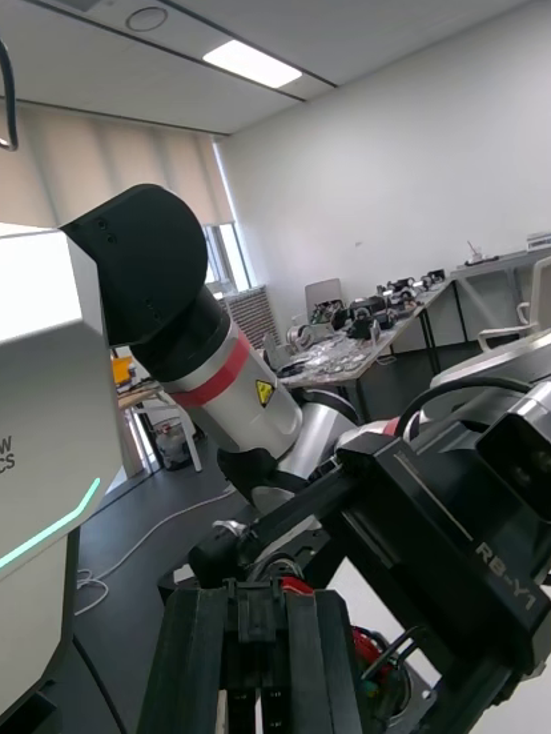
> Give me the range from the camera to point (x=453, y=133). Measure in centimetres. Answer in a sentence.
The distance between the lens and point (x=453, y=133) is 440 cm.
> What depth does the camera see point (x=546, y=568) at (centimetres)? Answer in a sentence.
Point (x=546, y=568) has a depth from the camera of 24 cm.
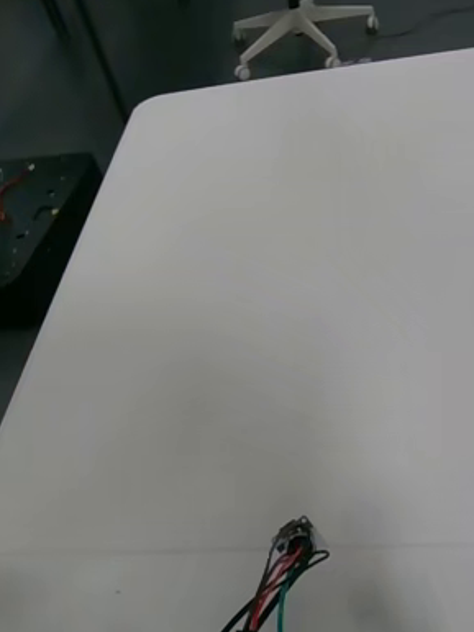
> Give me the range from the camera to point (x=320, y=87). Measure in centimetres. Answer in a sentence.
The distance between the lens and point (x=320, y=87) is 112 cm.
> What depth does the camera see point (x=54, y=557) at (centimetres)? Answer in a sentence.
Point (x=54, y=557) has a depth from the camera of 59 cm.
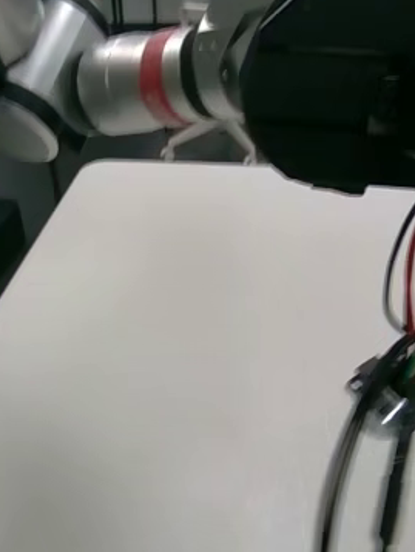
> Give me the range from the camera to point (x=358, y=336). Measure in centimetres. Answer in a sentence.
The distance between the lens and point (x=358, y=336) is 75 cm.
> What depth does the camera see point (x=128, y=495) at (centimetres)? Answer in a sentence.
Point (x=128, y=495) has a depth from the camera of 57 cm.
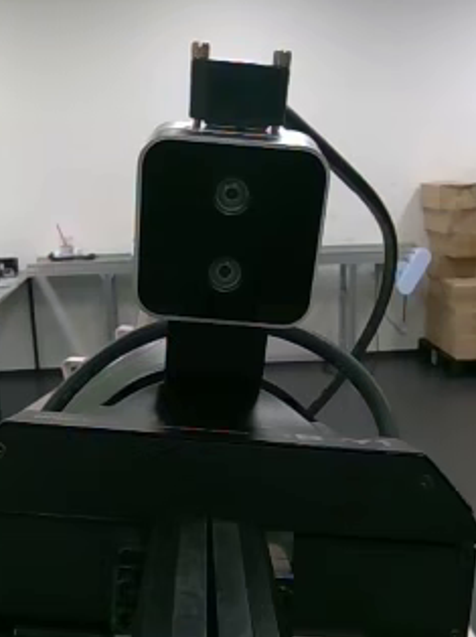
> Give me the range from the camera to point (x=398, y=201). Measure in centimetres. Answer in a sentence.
The distance between the lens and point (x=398, y=201) is 500 cm.
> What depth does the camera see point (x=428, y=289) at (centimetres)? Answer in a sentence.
Point (x=428, y=289) has a depth from the camera of 511 cm.
